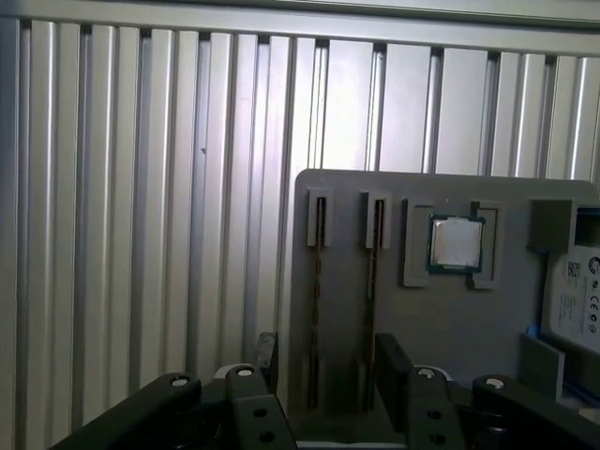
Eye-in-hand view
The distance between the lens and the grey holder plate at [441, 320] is 25.3 centimetres.
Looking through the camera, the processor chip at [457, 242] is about 23.8 centimetres away.
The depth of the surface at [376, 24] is 24.8 centimetres.
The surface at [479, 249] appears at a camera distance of 24.0 centimetres.
